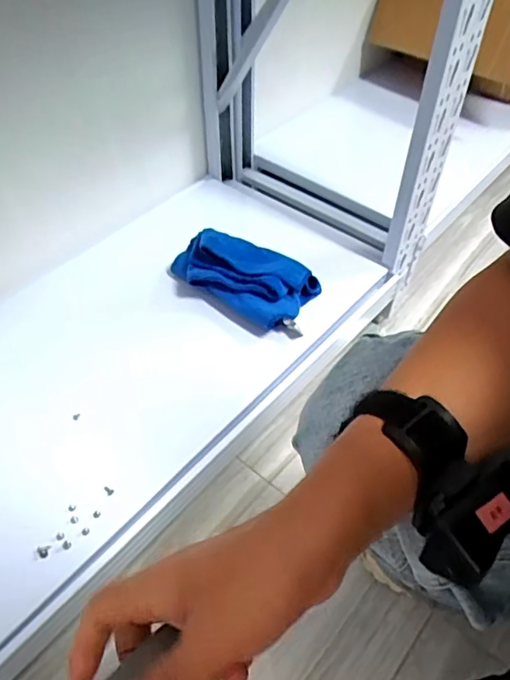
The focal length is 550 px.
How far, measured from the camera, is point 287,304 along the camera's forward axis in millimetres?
758

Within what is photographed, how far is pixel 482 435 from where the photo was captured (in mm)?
300

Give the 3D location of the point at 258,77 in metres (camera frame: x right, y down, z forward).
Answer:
(0.005, -0.420, 0.890)

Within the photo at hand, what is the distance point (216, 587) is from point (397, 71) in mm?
1319

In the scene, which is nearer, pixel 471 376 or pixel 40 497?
pixel 471 376

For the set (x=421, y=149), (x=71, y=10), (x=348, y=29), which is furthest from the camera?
(x=348, y=29)

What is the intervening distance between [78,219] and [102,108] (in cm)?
30.9

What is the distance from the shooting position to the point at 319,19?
0.906 metres

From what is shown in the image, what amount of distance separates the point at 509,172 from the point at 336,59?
438 mm

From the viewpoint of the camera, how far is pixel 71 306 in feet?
2.793

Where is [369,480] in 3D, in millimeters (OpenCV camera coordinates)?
(55, 67, 266)

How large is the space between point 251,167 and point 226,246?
0.351 m

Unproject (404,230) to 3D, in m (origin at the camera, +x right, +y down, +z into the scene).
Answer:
(0.223, -0.164, 0.829)

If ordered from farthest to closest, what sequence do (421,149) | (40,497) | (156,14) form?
1. (40,497)
2. (421,149)
3. (156,14)

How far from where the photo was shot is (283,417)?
80.5 cm

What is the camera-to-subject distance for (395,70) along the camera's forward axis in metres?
1.276

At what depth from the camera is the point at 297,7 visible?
78.5cm

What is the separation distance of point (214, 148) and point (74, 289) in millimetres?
466

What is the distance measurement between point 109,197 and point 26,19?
49.7 centimetres

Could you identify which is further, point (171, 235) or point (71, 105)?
point (171, 235)

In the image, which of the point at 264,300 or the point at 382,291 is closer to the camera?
the point at 264,300

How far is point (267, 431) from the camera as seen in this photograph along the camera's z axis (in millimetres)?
797

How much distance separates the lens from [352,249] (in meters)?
0.918
